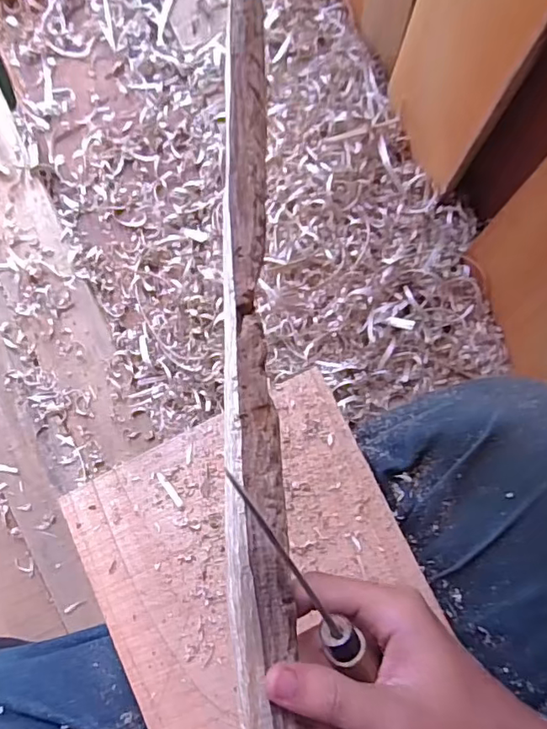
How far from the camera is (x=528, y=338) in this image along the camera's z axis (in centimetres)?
49.5

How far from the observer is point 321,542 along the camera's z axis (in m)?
0.331

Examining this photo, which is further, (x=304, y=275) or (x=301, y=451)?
(x=304, y=275)

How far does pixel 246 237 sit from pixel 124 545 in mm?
224

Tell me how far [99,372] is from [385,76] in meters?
0.385

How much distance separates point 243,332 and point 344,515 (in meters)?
0.159

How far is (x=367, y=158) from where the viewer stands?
0.571 m

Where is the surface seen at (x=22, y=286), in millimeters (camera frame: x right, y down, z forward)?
(-258, -74, 568)

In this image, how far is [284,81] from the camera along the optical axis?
1.949 feet

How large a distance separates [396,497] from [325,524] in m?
0.050

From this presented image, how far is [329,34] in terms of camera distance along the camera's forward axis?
599 mm

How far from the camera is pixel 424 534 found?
0.338m

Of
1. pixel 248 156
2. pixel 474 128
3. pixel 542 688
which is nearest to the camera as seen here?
pixel 248 156

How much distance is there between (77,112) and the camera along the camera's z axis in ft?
1.994

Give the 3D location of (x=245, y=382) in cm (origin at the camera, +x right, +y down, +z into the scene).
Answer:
(-1.2, 1.0, 22.6)

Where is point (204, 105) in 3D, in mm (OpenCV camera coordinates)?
(-72, -241, 604)

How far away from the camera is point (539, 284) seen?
45.7cm

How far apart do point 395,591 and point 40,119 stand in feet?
1.920

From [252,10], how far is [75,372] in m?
0.376

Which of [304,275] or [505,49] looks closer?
[505,49]

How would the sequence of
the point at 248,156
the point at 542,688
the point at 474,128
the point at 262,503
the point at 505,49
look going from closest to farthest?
the point at 262,503 → the point at 248,156 → the point at 542,688 → the point at 505,49 → the point at 474,128

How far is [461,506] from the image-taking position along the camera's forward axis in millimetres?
330

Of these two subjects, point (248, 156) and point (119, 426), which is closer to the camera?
point (248, 156)
